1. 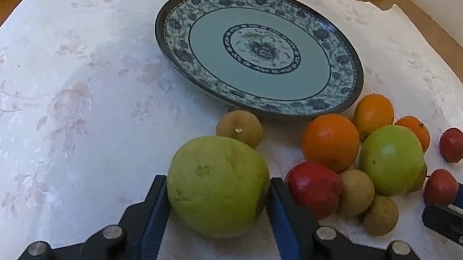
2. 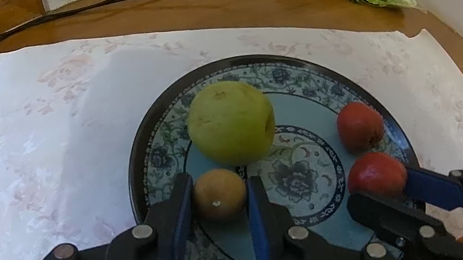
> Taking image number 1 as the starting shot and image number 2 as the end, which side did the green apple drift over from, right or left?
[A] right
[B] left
A
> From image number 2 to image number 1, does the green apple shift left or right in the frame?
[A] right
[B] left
A
